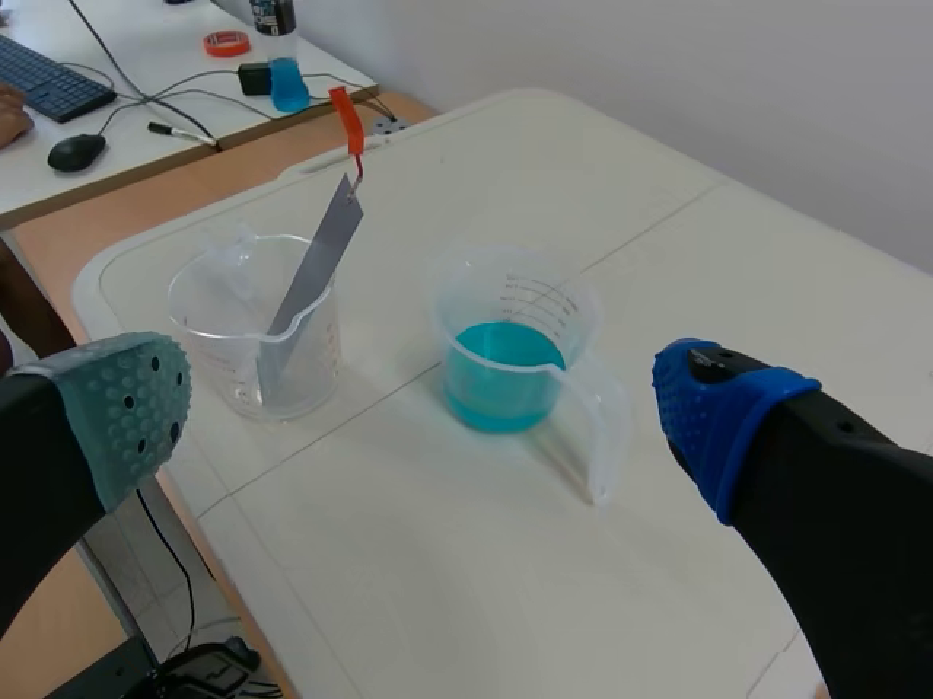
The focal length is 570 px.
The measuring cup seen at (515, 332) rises 8.2cm from the table.
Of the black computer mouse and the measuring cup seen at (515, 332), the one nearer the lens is the measuring cup.
